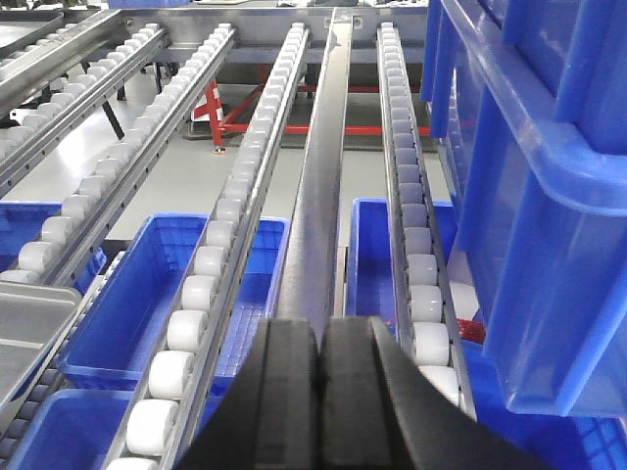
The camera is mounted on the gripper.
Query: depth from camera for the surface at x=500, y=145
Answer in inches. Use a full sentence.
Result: In camera coordinates, the surface at x=500, y=145 has a depth of 11.3 inches.
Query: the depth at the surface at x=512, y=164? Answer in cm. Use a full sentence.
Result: The estimated depth of the surface at x=512, y=164 from the camera is 26.3 centimetres.
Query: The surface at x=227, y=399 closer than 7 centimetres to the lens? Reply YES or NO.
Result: NO
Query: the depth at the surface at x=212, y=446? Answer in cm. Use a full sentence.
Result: The camera sees the surface at x=212, y=446 at a depth of 7.1 centimetres.
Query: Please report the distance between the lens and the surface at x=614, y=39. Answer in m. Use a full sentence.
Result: In camera coordinates, the surface at x=614, y=39 has a depth of 0.178 metres.
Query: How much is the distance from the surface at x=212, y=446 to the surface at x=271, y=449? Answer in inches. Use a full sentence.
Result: distance from the surface at x=212, y=446 to the surface at x=271, y=449 is roughly 0.3 inches
